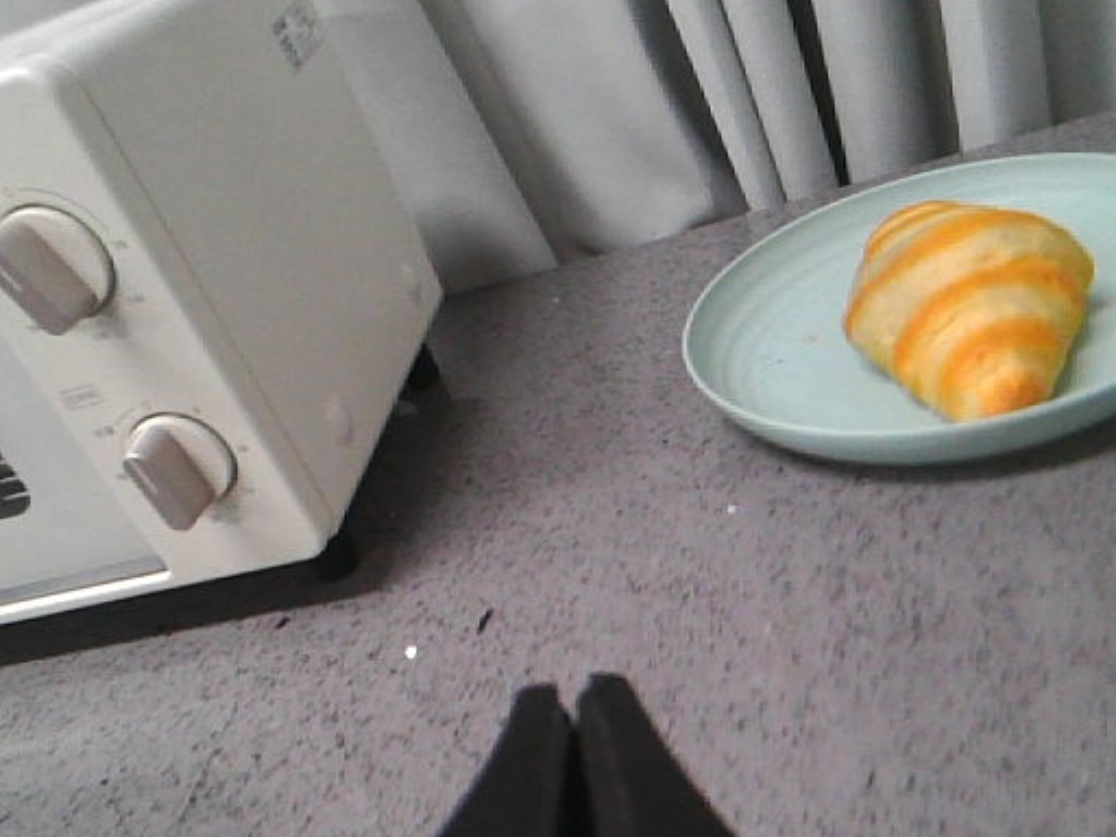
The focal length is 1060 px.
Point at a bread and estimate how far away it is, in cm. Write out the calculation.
Position in the image: (971, 295)
Opposite edges: (854, 282), (1076, 337)
Size in pixels = sqrt((1076 - 854)^2 + (337 - 282)^2) = 229 px
Actual size ≈ 7.6 cm
Depth = focal length * actual size / size in pixels = 1060 * 7.6 / 229 = 35.2 cm
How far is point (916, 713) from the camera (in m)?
0.276
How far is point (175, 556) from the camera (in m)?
0.390
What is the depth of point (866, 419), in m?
0.380
